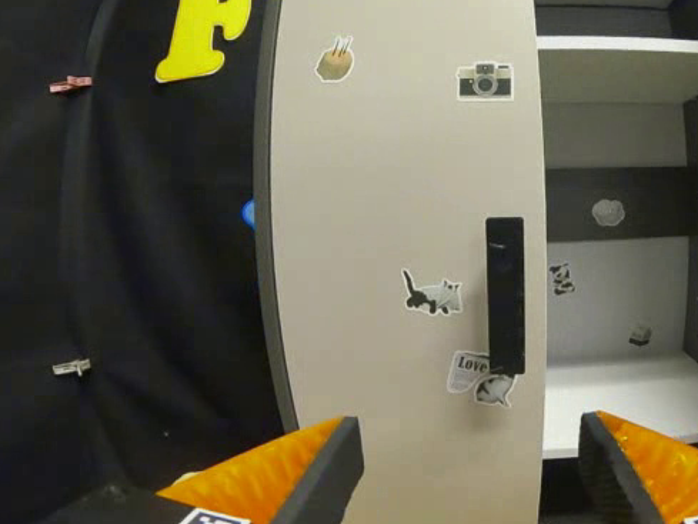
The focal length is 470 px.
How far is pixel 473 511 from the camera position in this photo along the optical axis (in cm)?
44.3

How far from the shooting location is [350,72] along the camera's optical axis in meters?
0.389

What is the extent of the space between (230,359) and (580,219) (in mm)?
762

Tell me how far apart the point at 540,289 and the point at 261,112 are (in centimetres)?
32.0

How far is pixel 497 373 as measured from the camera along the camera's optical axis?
360 millimetres

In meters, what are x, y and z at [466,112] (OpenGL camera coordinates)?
(0.097, 0.146, -0.361)

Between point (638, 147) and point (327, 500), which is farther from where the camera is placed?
point (638, 147)

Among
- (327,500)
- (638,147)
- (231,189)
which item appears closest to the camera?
(327,500)

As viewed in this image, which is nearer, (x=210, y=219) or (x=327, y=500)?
(x=327, y=500)

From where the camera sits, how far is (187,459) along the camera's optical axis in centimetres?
106.2

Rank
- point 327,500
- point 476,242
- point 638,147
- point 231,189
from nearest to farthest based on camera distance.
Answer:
1. point 327,500
2. point 476,242
3. point 638,147
4. point 231,189

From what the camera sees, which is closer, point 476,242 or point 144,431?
point 476,242

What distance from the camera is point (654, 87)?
0.441 metres

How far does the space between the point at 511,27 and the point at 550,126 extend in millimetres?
299

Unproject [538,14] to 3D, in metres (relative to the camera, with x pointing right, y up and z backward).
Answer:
(0.269, 0.424, -0.550)

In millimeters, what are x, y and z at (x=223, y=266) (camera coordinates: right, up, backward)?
(-258, -15, -911)

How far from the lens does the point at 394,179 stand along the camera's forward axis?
0.392 metres

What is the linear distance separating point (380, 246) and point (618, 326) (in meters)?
0.454

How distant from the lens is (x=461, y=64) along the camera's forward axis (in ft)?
1.164

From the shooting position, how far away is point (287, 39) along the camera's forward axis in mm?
404

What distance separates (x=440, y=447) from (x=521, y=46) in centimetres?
44.9

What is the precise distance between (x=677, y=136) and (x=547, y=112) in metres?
0.211

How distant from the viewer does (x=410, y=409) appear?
433 mm
